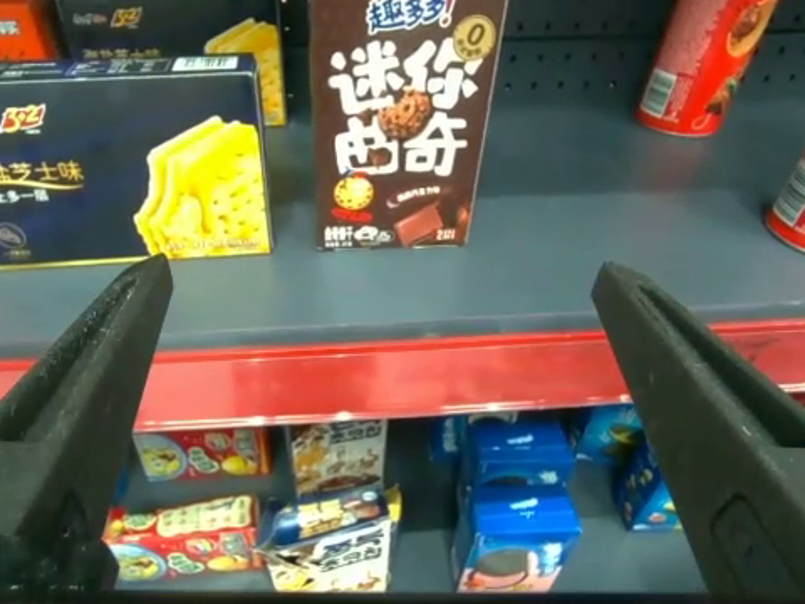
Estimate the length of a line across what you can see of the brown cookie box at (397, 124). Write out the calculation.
True size ≈ 8.8 cm
Opposite edges: (314, 124), (485, 124)
Apparent size = 485 - 314 = 171 px
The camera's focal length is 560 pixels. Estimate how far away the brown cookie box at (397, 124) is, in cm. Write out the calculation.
Depth = focal length × true size / apparent size = 560 × 8.8 / 171 = 28.8 cm
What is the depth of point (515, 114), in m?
0.483
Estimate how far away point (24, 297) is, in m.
0.292
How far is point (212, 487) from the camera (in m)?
0.617
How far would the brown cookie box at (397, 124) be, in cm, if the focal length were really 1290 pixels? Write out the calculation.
Depth = focal length × true size / apparent size = 1290 × 8.8 / 171 = 66.4 cm
